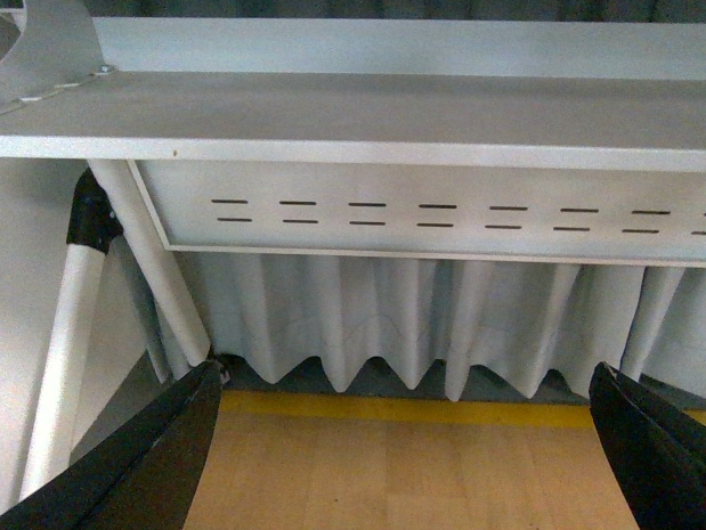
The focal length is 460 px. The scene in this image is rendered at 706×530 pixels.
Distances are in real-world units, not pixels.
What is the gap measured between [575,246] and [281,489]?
54.0cm

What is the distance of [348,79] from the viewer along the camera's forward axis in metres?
0.461

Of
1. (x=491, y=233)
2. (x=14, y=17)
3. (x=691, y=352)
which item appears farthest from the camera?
(x=691, y=352)

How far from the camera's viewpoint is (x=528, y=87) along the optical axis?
0.465 metres

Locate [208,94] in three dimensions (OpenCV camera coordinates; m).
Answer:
(-0.149, -0.176, 0.468)

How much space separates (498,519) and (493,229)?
412mm

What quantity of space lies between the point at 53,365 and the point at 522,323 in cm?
64.5

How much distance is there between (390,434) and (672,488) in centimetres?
69.7

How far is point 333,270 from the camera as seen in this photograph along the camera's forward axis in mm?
637

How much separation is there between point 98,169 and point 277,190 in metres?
0.197

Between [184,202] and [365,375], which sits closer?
[184,202]

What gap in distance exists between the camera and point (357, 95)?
47.4cm

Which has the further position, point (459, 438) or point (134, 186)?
point (459, 438)

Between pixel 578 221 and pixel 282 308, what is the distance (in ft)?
1.466

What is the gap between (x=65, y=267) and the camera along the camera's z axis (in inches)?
21.01

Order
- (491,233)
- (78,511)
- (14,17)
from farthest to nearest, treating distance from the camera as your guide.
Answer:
1. (491,233)
2. (14,17)
3. (78,511)

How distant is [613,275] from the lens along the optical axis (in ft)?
2.030

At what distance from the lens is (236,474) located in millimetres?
692

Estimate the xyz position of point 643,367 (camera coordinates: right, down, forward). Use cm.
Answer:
(48.3, 17.1, 74.5)

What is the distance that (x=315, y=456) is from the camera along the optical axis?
0.714 meters

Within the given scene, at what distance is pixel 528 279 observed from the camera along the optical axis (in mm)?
685

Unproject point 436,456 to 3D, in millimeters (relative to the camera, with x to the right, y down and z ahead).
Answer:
(131, 302, 712)

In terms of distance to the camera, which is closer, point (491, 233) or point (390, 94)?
point (390, 94)
